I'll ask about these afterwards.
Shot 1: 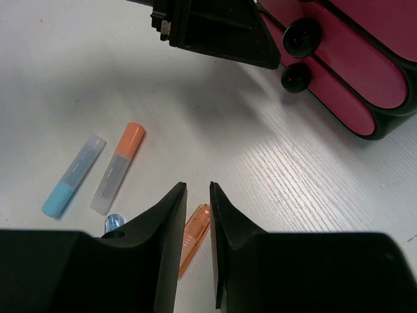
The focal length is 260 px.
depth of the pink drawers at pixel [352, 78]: 21 centimetres
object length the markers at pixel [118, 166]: 12 centimetres
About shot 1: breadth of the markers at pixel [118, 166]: 2 centimetres
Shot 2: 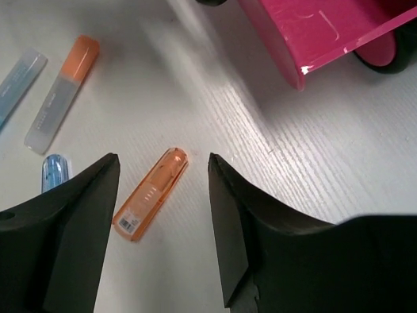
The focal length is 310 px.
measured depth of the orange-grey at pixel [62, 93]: 29 centimetres
